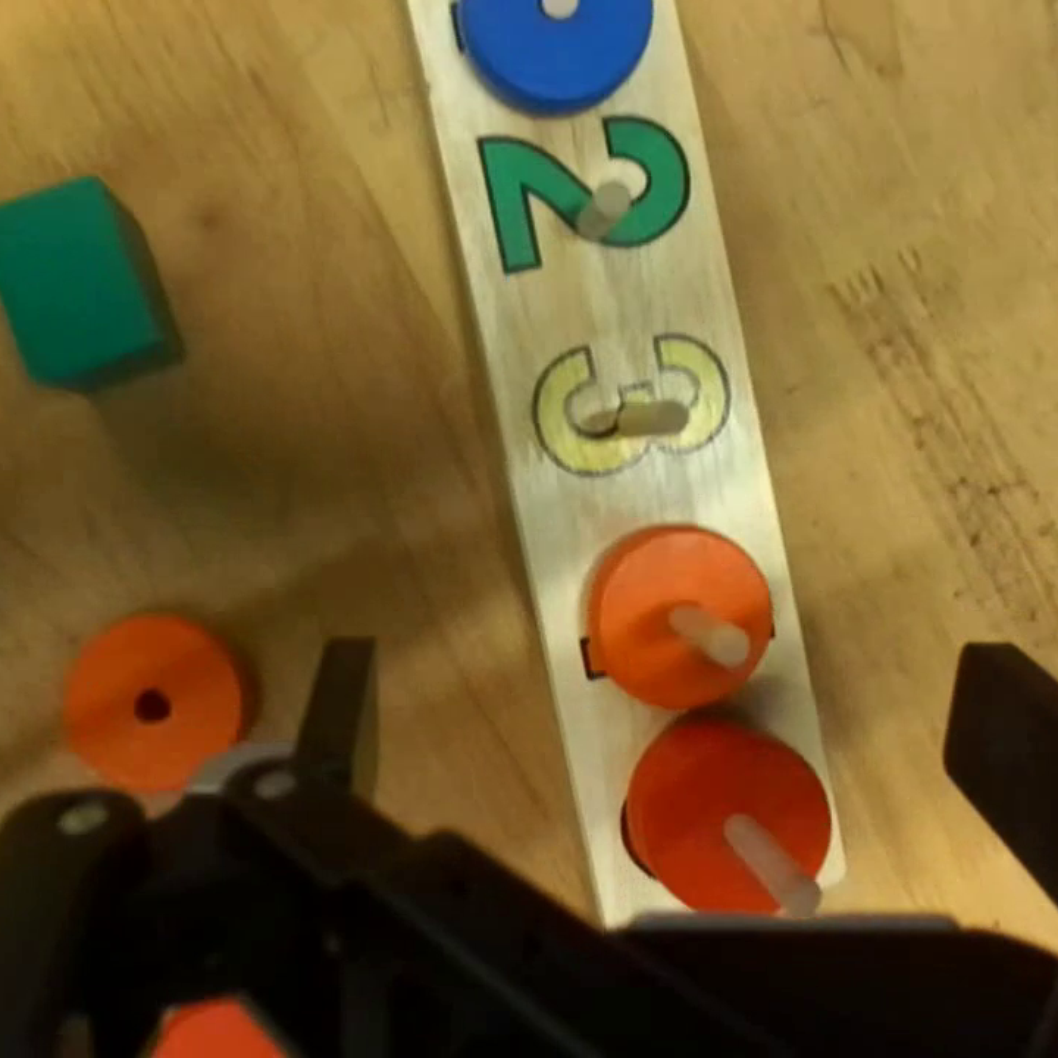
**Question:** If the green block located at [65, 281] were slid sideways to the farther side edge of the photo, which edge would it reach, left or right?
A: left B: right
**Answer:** B

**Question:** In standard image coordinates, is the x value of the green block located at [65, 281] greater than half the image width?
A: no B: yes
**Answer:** A

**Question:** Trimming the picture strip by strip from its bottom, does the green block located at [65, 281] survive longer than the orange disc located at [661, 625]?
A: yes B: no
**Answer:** A

